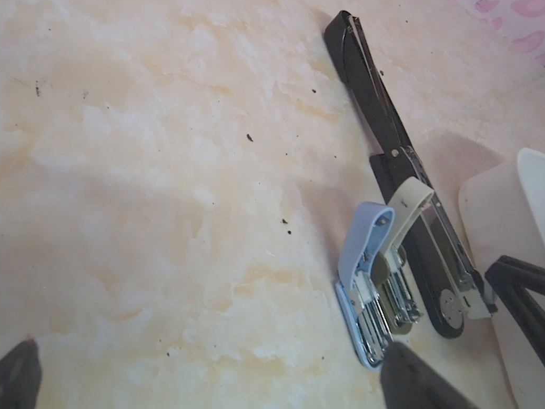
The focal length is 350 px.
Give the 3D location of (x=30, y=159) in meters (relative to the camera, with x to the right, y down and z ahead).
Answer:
(-0.129, -0.022, 0.167)

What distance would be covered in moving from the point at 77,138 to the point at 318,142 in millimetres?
199

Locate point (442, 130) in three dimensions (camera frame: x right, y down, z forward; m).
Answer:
(0.195, -0.085, 0.454)

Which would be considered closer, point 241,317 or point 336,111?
point 241,317

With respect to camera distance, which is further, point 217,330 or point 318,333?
point 318,333

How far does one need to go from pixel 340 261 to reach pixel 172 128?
0.480 ft

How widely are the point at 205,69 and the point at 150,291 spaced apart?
15.7 cm

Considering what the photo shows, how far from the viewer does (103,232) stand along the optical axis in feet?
0.601

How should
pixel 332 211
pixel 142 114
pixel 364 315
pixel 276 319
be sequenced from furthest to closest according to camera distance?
pixel 332 211, pixel 364 315, pixel 276 319, pixel 142 114

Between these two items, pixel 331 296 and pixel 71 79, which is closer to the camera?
pixel 71 79

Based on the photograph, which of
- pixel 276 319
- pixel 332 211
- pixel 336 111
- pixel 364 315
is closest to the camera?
pixel 276 319

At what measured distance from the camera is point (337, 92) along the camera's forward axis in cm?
35.3

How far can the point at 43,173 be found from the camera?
17.0 cm

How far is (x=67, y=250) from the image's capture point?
17.0 cm

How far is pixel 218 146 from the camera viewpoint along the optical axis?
24.7cm

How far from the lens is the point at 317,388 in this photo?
9.63 inches

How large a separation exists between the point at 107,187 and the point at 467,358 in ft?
1.063

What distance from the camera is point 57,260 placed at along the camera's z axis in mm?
166

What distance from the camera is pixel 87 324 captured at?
169 mm

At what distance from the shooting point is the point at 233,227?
0.237 meters

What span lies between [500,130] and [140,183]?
53.6 centimetres

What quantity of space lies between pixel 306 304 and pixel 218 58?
184 mm

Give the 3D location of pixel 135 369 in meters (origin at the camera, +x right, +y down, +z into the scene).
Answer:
(-0.070, 0.077, 0.178)
